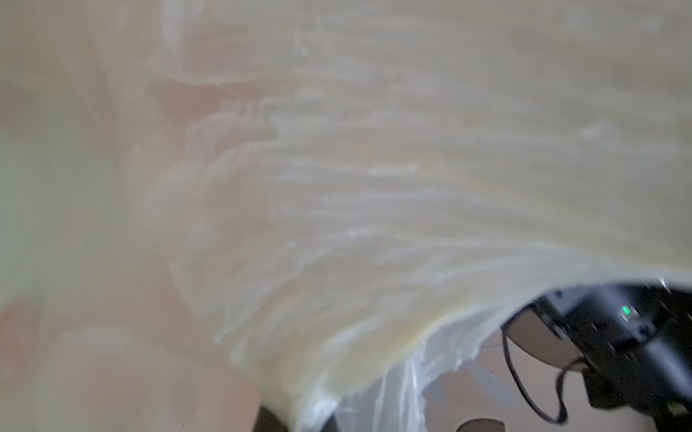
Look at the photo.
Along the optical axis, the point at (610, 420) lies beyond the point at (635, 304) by 38.8cm.
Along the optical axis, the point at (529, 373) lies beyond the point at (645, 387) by 39.5cm.
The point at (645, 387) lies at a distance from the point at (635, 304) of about 5.4cm.
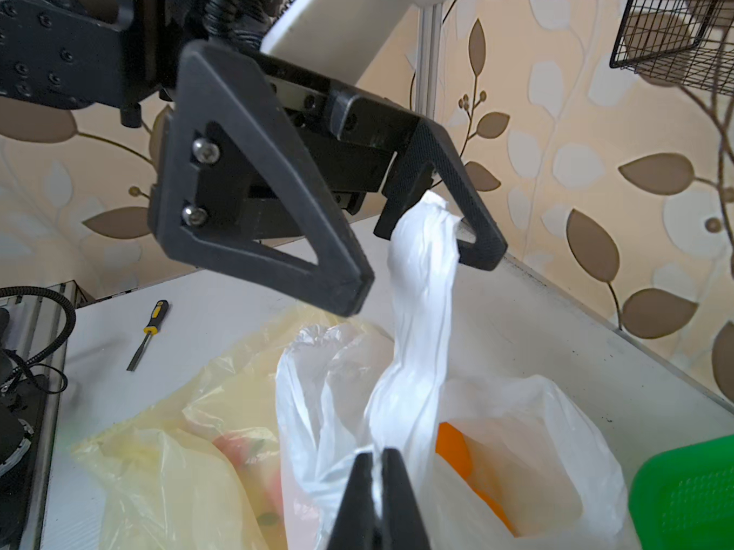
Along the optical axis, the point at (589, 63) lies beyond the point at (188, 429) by 7.1cm.
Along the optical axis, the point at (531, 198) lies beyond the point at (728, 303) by 20.0cm.
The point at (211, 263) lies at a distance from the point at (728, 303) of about 57.3cm.
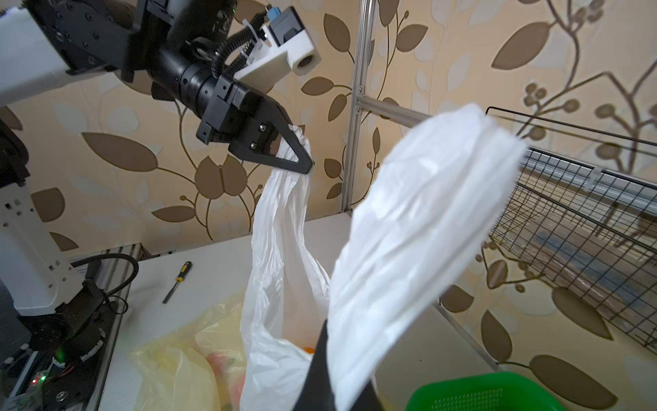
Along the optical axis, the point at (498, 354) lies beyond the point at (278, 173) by 24.9cm.
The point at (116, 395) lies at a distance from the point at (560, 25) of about 94.9cm.
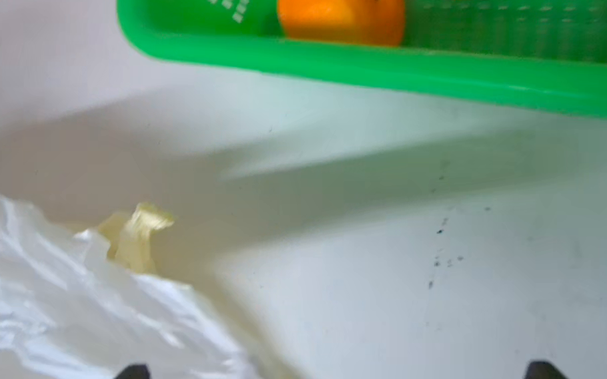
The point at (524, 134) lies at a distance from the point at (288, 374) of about 17.8cm.
